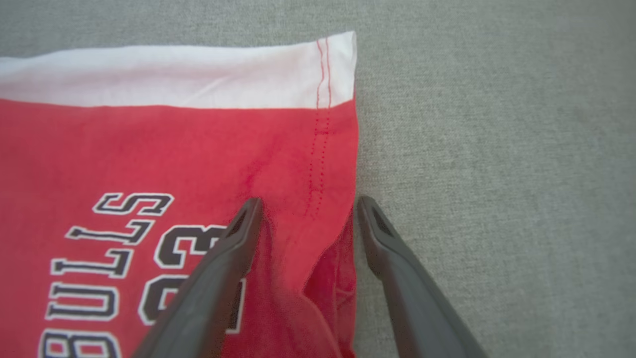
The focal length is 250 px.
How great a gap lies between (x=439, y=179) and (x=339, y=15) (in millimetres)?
103

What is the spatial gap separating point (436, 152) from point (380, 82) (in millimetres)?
44

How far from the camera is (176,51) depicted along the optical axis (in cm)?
12.3

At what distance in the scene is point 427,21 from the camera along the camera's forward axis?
0.128m

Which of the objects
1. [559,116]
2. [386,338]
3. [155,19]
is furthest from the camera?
[155,19]

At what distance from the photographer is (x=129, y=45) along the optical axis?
0.129 metres

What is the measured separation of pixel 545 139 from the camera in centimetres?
10.8

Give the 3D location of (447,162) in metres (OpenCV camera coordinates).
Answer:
(0.057, -0.015, 0.107)

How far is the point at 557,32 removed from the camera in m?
0.123

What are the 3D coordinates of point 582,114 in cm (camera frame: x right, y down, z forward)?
(12.6, -4.0, 11.0)

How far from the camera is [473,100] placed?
0.115 m

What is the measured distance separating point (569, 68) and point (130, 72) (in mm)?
224

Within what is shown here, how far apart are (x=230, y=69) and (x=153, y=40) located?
53 millimetres

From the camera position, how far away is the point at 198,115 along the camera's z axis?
0.380ft

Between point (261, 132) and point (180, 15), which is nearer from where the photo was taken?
point (261, 132)

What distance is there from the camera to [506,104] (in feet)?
0.373

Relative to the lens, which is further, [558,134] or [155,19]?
[155,19]

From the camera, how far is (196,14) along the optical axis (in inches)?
5.30

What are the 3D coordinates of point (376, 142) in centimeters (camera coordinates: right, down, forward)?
(2.6, -2.5, 11.1)

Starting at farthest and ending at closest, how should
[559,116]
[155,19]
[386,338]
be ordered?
1. [155,19]
2. [559,116]
3. [386,338]

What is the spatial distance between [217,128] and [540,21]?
180 millimetres

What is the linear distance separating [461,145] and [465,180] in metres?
0.017
